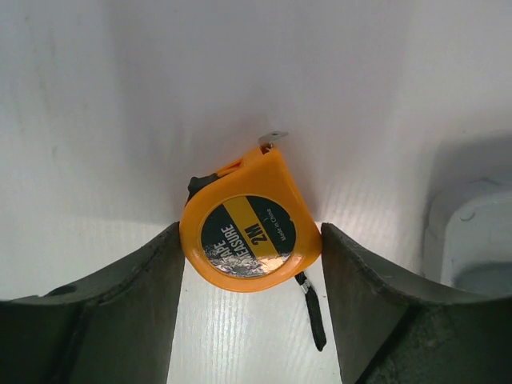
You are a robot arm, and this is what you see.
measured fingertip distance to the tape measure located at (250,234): 17 millimetres
